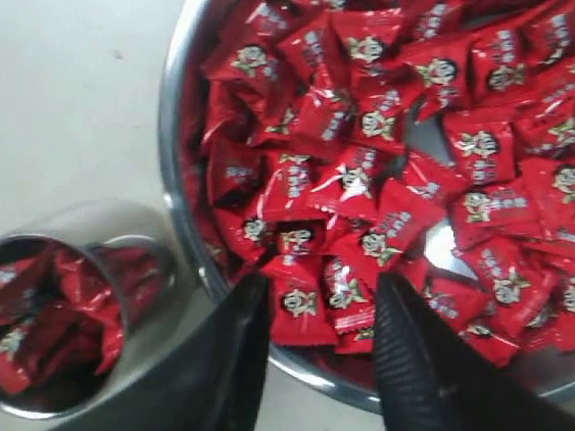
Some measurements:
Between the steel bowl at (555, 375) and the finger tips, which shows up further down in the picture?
The steel bowl at (555, 375).
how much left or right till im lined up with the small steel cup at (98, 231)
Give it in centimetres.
Left 8.4 cm.
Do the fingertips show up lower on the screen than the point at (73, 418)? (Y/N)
N.
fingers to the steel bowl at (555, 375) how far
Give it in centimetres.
13.5 cm.
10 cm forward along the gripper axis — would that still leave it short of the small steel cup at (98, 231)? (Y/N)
N.
